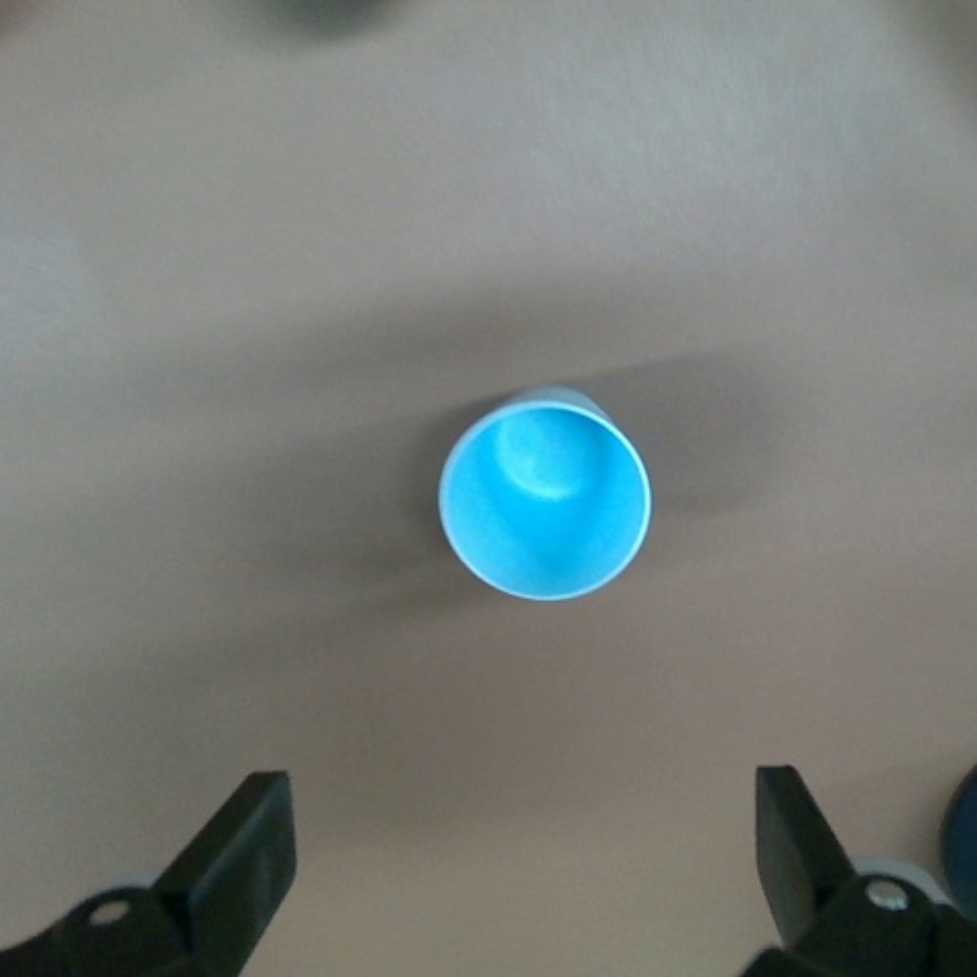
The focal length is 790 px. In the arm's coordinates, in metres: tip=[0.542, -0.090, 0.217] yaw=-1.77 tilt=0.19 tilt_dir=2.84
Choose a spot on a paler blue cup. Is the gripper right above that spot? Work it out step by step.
Paler blue cup: at (544, 489)
Spot straight below the gripper: (559, 483)
Gap right in the picture ≈ -0.008 m
Gap up in the picture ≈ -0.003 m
Picture right, in the arm's axes = (cos(yaw), sin(yaw)) = (cos(-1.77), sin(-1.77)) = (-0.198, -0.980)
Picture up, in the arm's axes = (-sin(yaw), cos(yaw)) = (0.980, -0.198)
Move = gap right * picture right + gap up * picture up = -0.008 * (-0.198, -0.980) + (-0.003) * (0.980, -0.198) = (-0.001, 0.008) m
Target = tip + move = (0.542, -0.090) + (-0.001, 0.008) = (0.541, -0.082) m
Distance to move = sqrt((-0.001)^2 + 0.008^2) = 0.008 m
Lined up (within 0.02 m)? 0.008 < 0.02, so yes
